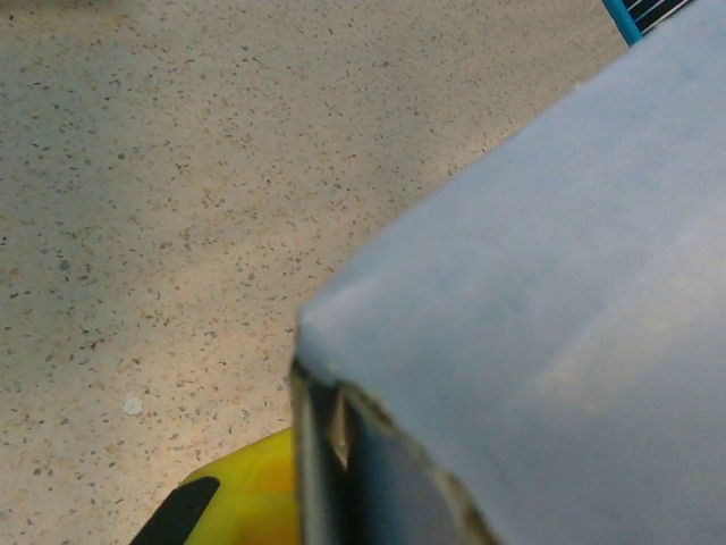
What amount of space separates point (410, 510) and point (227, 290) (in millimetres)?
192

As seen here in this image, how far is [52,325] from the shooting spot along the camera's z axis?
191 mm

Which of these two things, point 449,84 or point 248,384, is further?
point 449,84

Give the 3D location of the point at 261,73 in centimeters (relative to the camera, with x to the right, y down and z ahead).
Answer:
(-6.5, -12.6, 28.0)

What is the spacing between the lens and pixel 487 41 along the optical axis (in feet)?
1.331

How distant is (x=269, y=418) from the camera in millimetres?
222

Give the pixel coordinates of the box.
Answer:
[545,284]

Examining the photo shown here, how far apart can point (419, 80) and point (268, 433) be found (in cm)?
28.0

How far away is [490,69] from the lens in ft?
1.298

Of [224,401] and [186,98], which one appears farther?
[186,98]

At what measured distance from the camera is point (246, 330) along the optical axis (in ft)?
0.753

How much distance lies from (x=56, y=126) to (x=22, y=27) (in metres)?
0.056

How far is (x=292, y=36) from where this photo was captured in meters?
0.300

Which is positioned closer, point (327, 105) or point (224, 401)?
point (224, 401)

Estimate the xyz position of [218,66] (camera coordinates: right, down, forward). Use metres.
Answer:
(-0.088, -0.125, 0.267)

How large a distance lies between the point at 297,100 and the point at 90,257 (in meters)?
0.158

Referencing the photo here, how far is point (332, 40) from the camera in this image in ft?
1.037

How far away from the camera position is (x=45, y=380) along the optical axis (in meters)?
0.185
